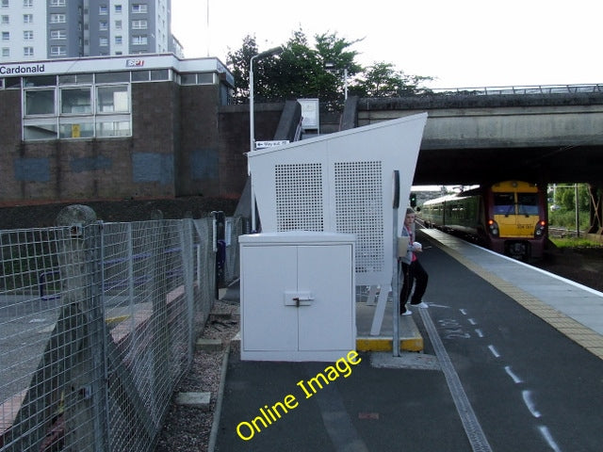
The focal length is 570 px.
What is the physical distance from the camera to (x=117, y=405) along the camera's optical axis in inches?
146

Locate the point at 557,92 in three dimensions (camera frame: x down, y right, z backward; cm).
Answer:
(-538, 1033, -2320)

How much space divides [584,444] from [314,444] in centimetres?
212

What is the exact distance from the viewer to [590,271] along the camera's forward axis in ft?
65.2

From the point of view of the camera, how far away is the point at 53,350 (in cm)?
286

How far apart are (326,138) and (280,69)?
137 ft

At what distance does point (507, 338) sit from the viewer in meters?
7.55

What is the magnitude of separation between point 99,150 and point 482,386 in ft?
93.2

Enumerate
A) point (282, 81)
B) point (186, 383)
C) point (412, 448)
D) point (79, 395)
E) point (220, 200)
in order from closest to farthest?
point (79, 395), point (412, 448), point (186, 383), point (220, 200), point (282, 81)

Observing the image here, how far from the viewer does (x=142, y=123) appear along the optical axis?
30062 millimetres

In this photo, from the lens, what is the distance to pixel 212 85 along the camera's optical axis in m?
30.2

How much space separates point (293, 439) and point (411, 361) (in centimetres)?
225

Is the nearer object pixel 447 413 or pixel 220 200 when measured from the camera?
pixel 447 413

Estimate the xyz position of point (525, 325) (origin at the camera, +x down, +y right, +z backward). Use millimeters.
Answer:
(1430, 3220, -8266)

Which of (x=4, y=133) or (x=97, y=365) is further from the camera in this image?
(x=4, y=133)

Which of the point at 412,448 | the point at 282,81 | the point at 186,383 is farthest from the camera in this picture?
the point at 282,81

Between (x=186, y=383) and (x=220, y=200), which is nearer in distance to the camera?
(x=186, y=383)

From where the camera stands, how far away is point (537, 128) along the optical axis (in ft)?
69.3

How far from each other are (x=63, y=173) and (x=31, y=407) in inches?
1206

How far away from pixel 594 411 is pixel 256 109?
2534 centimetres

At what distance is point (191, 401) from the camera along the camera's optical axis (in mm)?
5312

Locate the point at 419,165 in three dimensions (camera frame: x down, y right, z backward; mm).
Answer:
(-2993, 5824, -28297)

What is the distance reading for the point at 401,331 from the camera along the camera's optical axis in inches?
287
